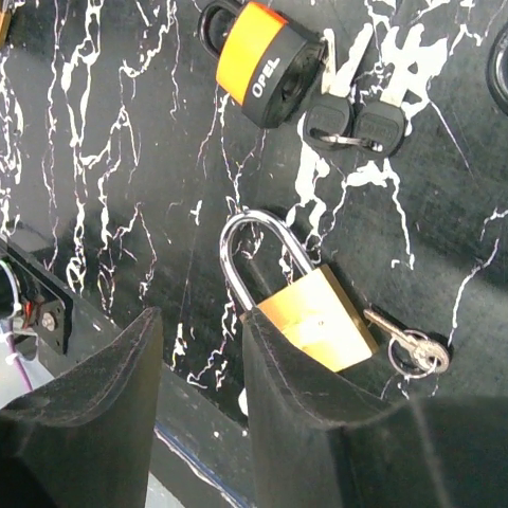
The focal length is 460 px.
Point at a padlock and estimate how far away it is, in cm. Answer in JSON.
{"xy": [310, 311], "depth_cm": 23.5}
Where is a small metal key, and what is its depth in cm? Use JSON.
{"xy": [429, 355], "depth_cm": 21.3}
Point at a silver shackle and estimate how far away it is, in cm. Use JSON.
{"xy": [260, 217], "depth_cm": 24.7}
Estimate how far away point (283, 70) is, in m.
0.203
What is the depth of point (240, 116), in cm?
25.4
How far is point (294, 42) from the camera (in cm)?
20.0
